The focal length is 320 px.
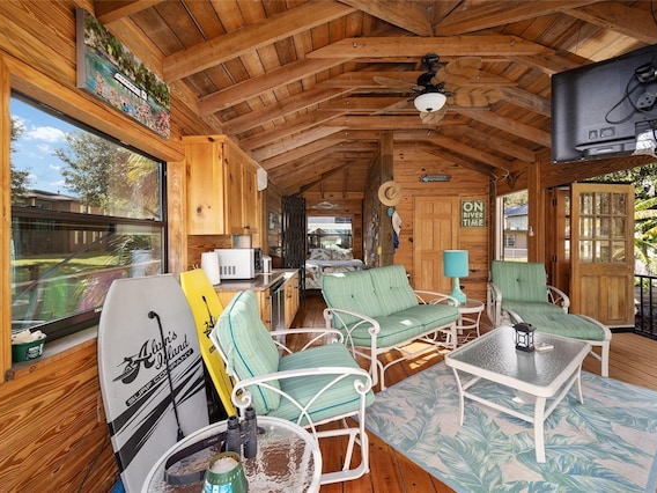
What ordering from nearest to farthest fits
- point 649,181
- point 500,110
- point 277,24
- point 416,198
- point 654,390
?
point 277,24, point 654,390, point 500,110, point 416,198, point 649,181

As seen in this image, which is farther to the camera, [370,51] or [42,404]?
[370,51]

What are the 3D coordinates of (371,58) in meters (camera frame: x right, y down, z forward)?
(0.41, -1.78, 3.03)

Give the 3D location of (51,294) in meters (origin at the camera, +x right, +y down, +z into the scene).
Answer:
(-1.28, 0.22, 1.50)

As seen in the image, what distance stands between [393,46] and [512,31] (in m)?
1.09

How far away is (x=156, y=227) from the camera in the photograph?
2499mm

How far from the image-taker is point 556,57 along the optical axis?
292 cm

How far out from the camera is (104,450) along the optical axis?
165 centimetres

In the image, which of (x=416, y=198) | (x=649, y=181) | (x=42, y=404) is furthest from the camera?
(x=649, y=181)

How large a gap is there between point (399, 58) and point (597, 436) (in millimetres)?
3447

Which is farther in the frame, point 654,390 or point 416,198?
point 416,198

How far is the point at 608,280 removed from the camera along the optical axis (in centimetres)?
446

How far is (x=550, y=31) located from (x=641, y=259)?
24.8ft

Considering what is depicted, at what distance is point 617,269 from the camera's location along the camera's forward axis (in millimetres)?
4457

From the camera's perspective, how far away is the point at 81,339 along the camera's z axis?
59.5 inches

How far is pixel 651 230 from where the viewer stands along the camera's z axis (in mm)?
6872

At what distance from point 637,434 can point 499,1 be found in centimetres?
316

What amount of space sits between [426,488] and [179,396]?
1.42 meters

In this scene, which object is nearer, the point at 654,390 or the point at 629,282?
the point at 654,390

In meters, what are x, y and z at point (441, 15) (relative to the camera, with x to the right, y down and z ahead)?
(0.93, -1.90, 2.62)

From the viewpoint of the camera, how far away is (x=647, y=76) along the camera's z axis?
185cm

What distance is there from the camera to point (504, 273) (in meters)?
4.15

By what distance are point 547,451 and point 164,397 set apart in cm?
223
